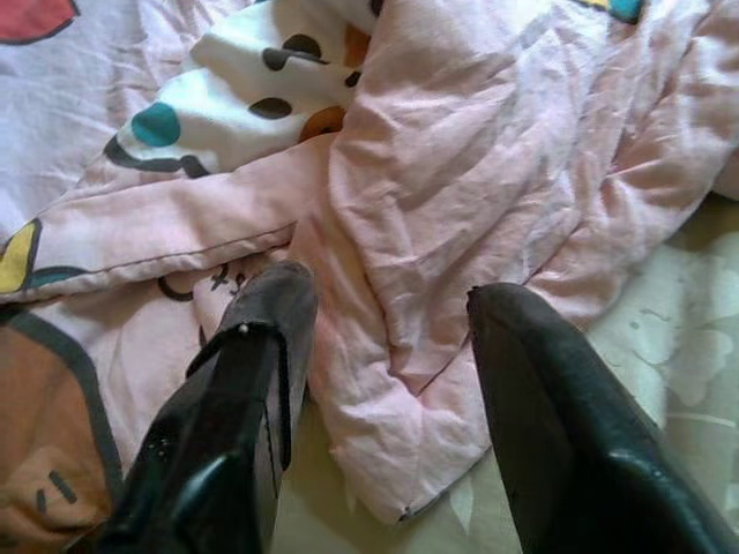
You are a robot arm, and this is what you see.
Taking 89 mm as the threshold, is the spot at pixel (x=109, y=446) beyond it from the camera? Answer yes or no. yes
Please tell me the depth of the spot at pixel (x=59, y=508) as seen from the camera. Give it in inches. roughly 8.7 in
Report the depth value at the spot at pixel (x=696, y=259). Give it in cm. roughly 26.1 cm
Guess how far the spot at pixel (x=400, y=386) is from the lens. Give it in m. roughly 0.222 m
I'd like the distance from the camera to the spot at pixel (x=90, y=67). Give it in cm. roughly 30.0 cm
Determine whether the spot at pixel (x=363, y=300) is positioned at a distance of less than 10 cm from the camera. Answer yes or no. no
